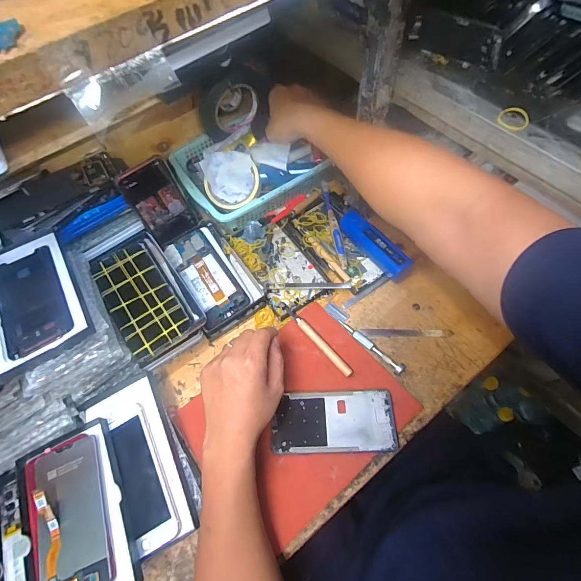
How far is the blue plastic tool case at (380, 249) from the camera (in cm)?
53.0
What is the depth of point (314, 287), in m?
0.520
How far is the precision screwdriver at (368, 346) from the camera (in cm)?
47.8
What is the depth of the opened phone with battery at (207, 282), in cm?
51.9
